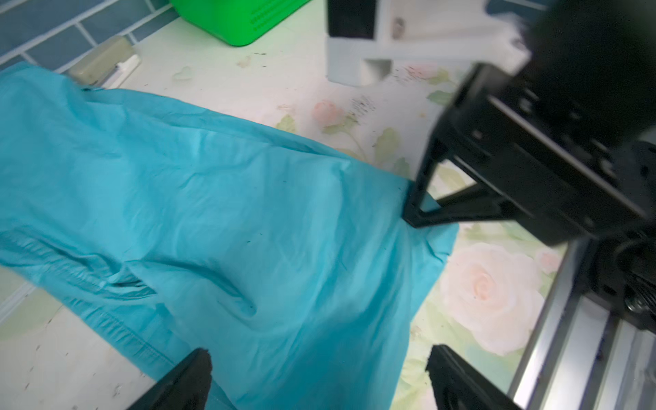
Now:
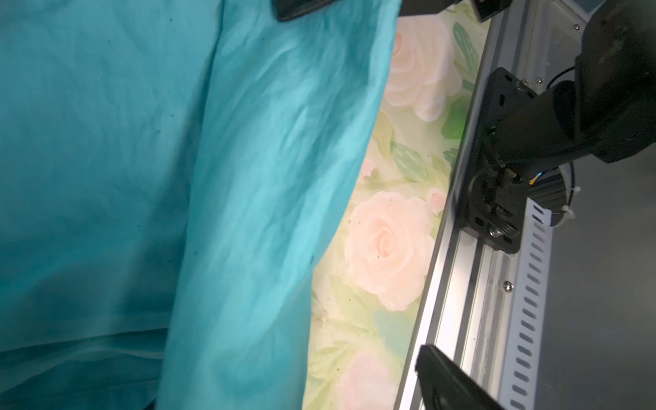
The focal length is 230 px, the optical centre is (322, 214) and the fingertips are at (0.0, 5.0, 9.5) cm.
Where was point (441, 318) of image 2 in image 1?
[551, 383]
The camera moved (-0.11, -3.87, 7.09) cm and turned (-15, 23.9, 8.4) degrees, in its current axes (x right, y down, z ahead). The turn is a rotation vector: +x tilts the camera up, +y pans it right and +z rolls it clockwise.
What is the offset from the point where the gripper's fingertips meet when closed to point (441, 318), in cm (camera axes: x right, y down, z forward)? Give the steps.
Match in image 1: (551, 383)
Lens distortion: small
With the camera's turn undone = (551, 383) rotated by (15, -23.9, -8.4) degrees = (408, 259)
Shift in y = 259 - 318 = -59 px
Pixels from centre = 259 - 214 = 45 px
Depth = (focal length × move down - pixels from centre × move ahead) / shift = (230 × (-3.87) - 45 × 7.09) / (-59) = (-890.1 - 319.05) / (-59) = -1209.15 / (-59) = 20.5 cm
Right of the camera ≈ 10.7 cm
Down from the camera ≈ 8.7 cm
From the fingertips = (right, down, depth) - fingertips = (10.7, 8.7, 20.5) - (0.0, 5.0, 9.5) = (10.7, 3.7, 11.0) cm
If I closed now, would that point be between the fingertips? no
